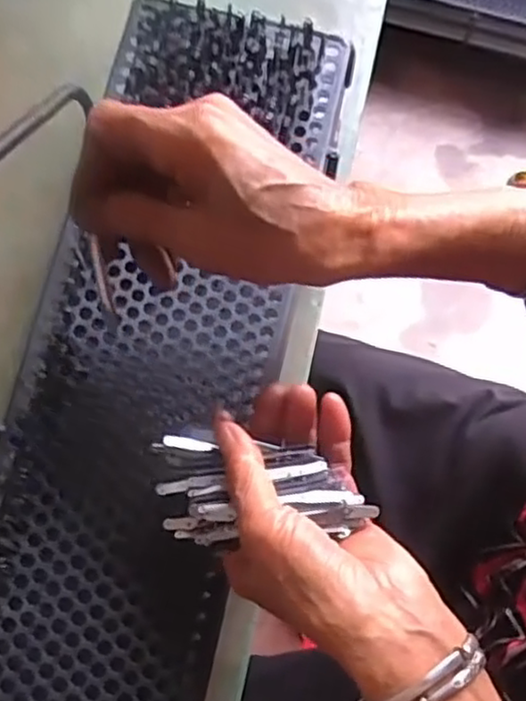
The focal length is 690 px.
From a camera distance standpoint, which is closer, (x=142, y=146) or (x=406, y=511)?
(x=142, y=146)

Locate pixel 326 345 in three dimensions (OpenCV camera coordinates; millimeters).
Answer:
(53, 2, 597)

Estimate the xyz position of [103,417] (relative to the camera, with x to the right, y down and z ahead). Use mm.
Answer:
(-90, 41, 391)

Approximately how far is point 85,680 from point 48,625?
0.035m

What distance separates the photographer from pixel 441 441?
0.520 meters

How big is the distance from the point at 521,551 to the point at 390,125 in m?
1.048

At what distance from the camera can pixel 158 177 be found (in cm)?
32.3

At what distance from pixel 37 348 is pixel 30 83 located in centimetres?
26.2

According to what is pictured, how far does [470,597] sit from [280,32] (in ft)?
1.248

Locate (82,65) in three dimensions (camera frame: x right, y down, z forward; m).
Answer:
(-0.136, -0.202, 0.583)

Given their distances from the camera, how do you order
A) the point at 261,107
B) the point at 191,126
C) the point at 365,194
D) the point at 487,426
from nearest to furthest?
the point at 191,126, the point at 365,194, the point at 261,107, the point at 487,426

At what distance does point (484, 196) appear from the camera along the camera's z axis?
1.197 ft

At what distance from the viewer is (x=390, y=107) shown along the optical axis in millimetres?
1361

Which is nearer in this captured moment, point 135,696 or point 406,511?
point 135,696

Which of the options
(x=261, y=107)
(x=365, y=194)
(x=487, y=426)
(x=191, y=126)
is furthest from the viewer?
(x=487, y=426)

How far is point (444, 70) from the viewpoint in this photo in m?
1.359

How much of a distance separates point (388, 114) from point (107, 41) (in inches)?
33.50

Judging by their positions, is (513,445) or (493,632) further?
(513,445)

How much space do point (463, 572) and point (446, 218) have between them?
25.0 cm

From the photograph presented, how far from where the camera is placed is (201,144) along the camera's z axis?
0.306 m

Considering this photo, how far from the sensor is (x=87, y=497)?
371 millimetres

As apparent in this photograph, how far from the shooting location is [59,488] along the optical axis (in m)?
0.371

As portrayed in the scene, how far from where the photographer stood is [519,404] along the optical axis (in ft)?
1.697
